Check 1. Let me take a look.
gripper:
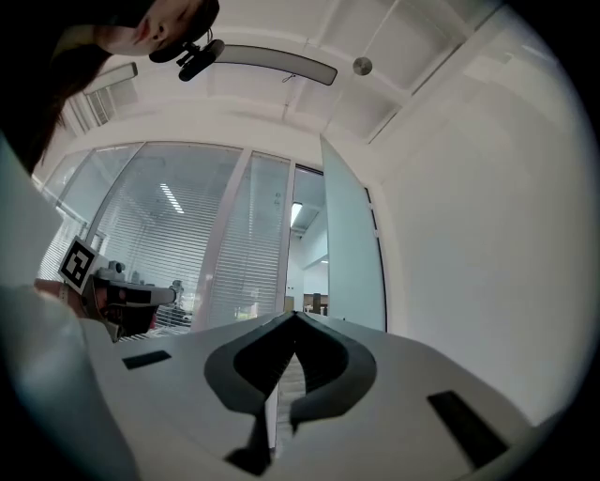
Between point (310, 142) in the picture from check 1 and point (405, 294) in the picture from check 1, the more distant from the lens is point (310, 142) in the picture from check 1.
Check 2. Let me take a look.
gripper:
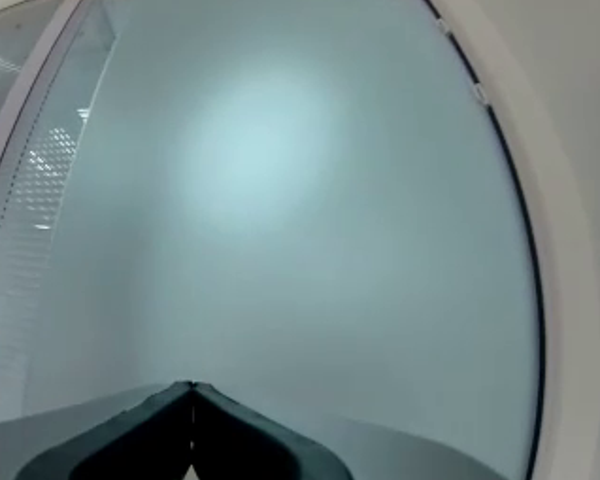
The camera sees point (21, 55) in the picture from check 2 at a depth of 1.8 feet.
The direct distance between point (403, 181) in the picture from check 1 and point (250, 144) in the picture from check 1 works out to 5.4 feet.
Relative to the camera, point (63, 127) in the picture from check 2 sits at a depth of 1.6 feet.
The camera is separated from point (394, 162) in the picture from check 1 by 4.8 feet.
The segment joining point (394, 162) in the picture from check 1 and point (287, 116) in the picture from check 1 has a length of 5.1 feet.
